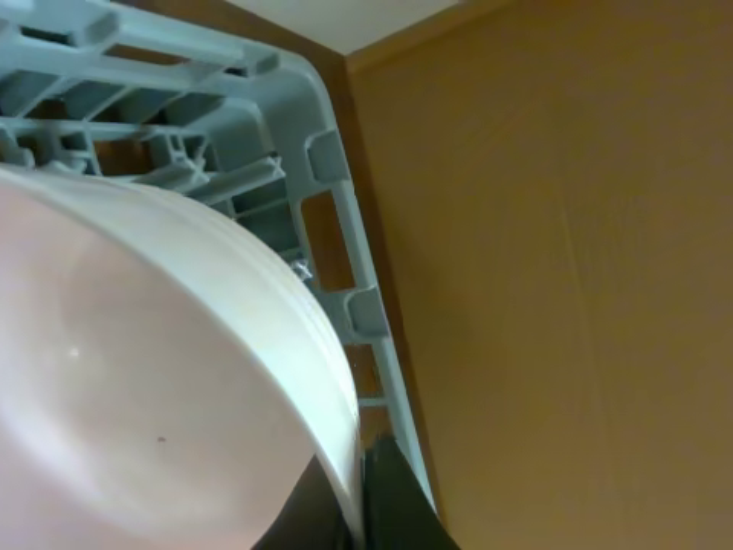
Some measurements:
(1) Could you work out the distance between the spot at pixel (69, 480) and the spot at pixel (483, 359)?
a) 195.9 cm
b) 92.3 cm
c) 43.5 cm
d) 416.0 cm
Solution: c)
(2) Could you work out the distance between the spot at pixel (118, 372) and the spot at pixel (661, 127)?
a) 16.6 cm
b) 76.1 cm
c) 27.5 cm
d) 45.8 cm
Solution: d)
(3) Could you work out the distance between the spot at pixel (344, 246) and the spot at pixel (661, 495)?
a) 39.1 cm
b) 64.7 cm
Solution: a)
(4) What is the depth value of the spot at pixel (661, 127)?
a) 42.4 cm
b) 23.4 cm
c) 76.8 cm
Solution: a)
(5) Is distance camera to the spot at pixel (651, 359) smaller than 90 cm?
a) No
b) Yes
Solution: b)
